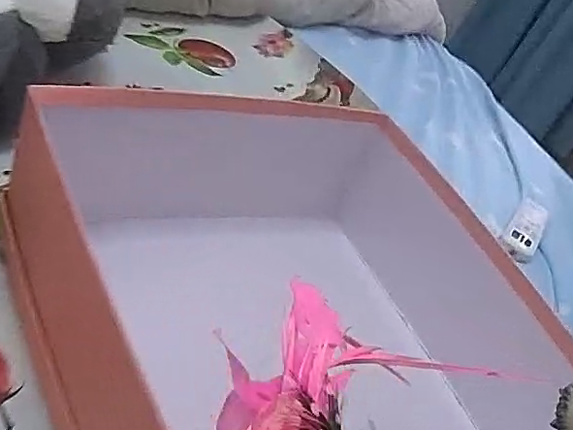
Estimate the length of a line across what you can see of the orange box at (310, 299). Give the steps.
True span ~ 36.6 cm
Endpoints: (9, 279), (556, 317)
Apparent span = sqrt((556 - 9)**2 + (317 - 279)**2) = 548 px
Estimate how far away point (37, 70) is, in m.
0.55
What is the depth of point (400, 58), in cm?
103.8
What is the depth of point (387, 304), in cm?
60.5
